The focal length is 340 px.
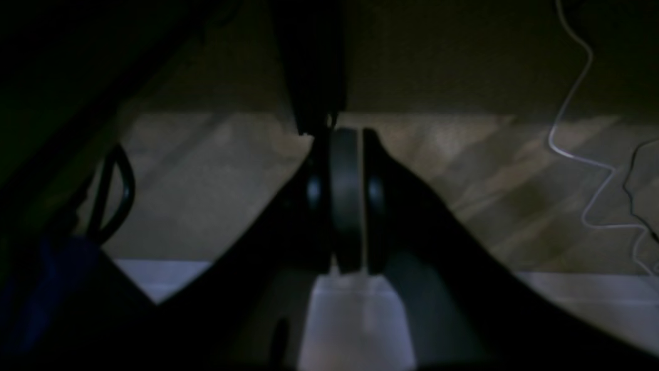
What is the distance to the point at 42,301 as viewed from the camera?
3.54 inches

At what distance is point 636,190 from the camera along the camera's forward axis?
684 millimetres

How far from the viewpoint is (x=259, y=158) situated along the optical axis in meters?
0.70

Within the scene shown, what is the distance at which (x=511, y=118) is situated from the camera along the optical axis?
60.5 cm

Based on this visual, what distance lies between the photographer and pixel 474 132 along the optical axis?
630 millimetres

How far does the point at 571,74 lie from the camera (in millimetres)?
544

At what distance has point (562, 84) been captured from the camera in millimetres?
557

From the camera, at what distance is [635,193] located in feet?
2.26

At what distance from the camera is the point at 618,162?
2.099ft
